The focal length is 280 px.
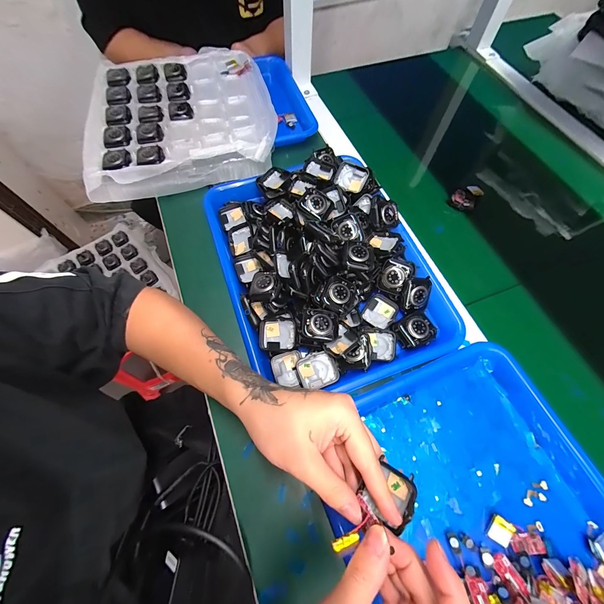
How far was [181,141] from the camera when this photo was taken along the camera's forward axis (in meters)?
0.430

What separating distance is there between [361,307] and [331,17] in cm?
108.3

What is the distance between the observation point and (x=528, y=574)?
0.792 feet

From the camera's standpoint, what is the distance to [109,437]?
296 millimetres

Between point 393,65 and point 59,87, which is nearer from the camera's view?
point 393,65

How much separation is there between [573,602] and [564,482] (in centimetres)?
9.5

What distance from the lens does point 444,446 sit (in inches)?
11.44

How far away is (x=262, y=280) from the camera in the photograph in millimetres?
330

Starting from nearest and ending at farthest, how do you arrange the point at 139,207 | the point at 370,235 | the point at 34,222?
the point at 370,235, the point at 139,207, the point at 34,222

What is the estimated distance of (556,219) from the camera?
22.96 inches

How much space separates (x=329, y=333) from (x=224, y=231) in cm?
21.1

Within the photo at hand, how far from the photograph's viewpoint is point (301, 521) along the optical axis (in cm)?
27.6

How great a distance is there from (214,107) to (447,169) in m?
0.654

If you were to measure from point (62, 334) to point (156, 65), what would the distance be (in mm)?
532

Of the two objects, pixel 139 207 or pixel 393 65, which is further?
pixel 139 207

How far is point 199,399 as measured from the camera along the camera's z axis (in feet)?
1.643

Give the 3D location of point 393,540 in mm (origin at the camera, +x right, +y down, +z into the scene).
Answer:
(61, 160, 186)

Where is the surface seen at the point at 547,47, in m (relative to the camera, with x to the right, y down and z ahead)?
(0.456, -0.472, 0.516)

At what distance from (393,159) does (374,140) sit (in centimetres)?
8.4

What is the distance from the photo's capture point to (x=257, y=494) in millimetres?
284

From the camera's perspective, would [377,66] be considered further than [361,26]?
No

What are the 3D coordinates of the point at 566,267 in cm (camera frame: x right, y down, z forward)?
(101.3, -13.1, 106.4)

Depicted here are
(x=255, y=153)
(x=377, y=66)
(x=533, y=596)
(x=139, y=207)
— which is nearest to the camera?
(x=533, y=596)
